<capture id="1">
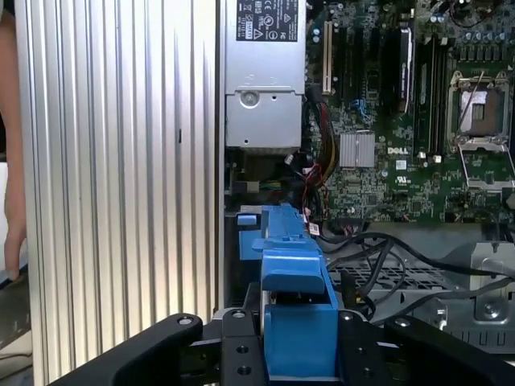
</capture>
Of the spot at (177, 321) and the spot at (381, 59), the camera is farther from the spot at (381, 59).
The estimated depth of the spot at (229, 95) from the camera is 26 centimetres.
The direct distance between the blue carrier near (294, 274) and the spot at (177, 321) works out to 4 centimetres.
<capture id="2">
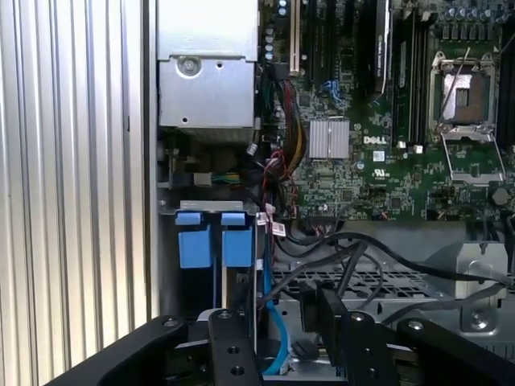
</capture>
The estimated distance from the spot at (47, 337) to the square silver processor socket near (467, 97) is 57 centimetres.
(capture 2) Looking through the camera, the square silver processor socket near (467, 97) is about 36 centimetres away.
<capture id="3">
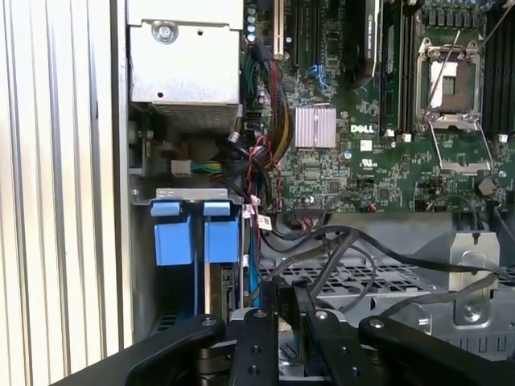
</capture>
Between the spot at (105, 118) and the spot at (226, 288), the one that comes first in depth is the spot at (226, 288).
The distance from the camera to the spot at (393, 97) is 33 centimetres.
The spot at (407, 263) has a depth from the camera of 32 centimetres.
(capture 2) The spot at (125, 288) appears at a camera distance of 38 centimetres.
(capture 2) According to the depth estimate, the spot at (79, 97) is 36 centimetres from the camera.
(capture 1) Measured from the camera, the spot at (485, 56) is 39 centimetres away.
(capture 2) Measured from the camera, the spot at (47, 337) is 38 centimetres away.
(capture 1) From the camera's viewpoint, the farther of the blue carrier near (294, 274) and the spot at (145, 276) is the spot at (145, 276).
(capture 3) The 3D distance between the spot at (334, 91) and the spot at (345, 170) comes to 9 centimetres.
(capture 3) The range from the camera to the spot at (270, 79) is 26 centimetres.
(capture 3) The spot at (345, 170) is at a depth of 35 centimetres.
